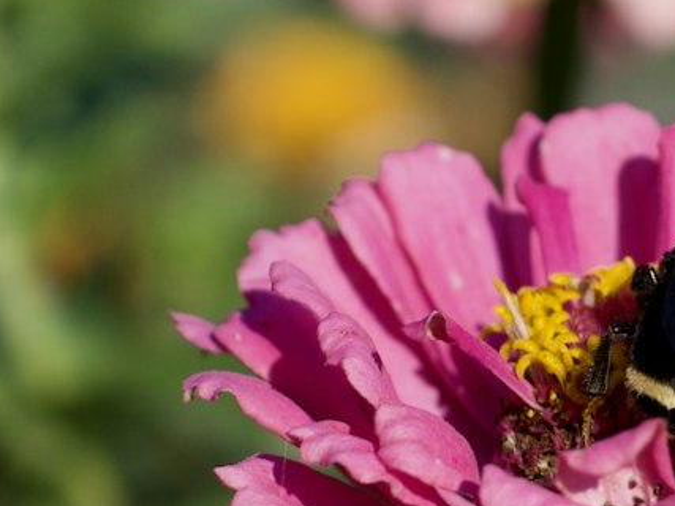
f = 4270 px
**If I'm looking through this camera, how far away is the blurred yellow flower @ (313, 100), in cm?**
82 centimetres.

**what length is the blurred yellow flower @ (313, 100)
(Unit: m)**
0.05 metres.

